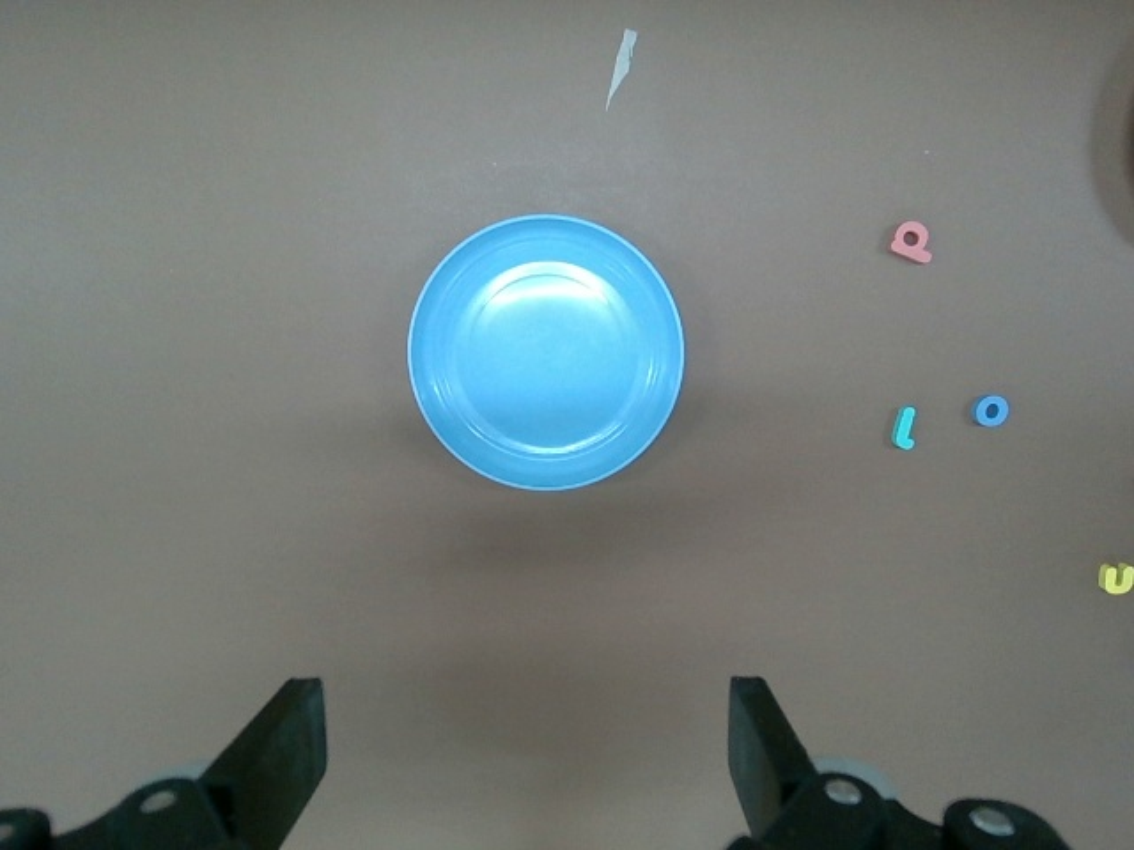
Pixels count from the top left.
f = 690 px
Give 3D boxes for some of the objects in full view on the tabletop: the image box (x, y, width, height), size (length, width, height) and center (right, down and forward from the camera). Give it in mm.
1. blue plate: [408, 214, 276, 277], [192, 192, 20], [-17, -52, 506] mm

